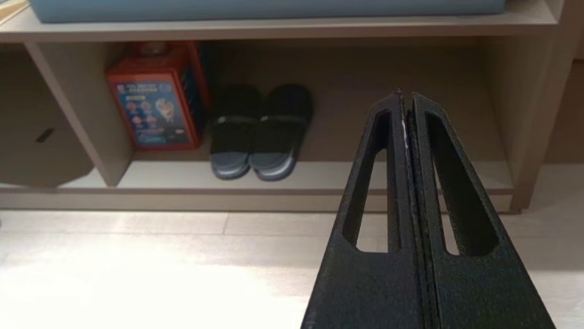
Is the spot at (371, 77) at less than 60 cm from the camera?
No
So how far is the spot at (339, 161) from the spot at (173, 93)?
I'd say 35.0 cm.
Would you say the spot at (320, 237) sits under 210 cm away from the camera?
Yes
How far into the scene is the spot at (11, 188), counting from the camera?
I'd estimate 106.2 cm.
Is the spot at (173, 93) nearer the camera than the spot at (543, 56), or is it the reverse?
That's the spot at (543, 56).
Give an estimate of the distance between the spot at (320, 237) and the spot at (11, 188).
I get 63.5 cm.
